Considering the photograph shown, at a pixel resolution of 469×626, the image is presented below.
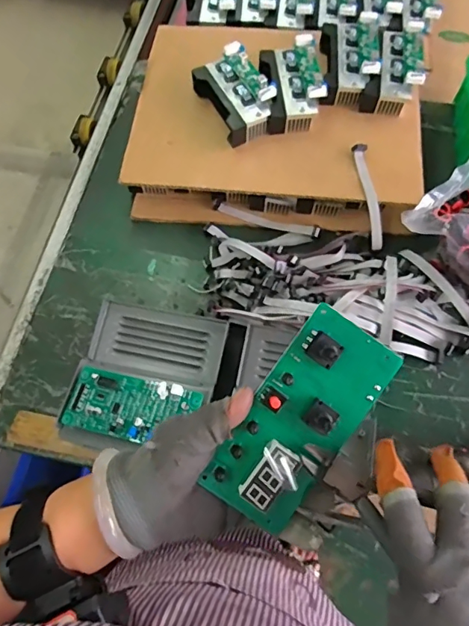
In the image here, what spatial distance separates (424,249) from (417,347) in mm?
148

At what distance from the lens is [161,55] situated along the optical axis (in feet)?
2.352

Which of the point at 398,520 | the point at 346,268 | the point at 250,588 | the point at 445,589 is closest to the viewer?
the point at 445,589

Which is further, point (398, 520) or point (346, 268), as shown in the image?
point (346, 268)

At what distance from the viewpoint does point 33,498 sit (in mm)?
302

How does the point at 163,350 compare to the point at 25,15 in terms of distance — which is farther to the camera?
the point at 25,15

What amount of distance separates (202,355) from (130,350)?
0.084 metres

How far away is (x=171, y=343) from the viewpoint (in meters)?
0.551

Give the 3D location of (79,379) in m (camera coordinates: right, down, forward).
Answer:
(-0.168, 0.072, 0.508)

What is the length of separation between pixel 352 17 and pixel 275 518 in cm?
73.5

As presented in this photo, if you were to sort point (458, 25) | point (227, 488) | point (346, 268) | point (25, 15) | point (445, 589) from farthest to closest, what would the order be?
point (25, 15), point (458, 25), point (346, 268), point (227, 488), point (445, 589)

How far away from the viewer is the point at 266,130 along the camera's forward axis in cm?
64.0

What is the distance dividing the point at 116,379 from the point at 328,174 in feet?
1.224

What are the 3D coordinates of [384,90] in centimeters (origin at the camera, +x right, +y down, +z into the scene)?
(20.2, -30.1, 63.2)

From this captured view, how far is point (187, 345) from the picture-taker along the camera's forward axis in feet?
1.803

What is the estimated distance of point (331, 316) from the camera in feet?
0.954

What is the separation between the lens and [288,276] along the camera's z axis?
585 millimetres

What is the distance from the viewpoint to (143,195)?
68.1cm

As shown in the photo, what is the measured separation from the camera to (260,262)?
0.614 m

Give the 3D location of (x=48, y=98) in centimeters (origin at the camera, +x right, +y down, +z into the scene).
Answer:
(-35.5, -41.0, 89.5)

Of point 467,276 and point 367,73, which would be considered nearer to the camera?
point 467,276

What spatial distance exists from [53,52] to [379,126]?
2.564 feet

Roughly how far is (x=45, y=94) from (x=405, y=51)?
64.9cm
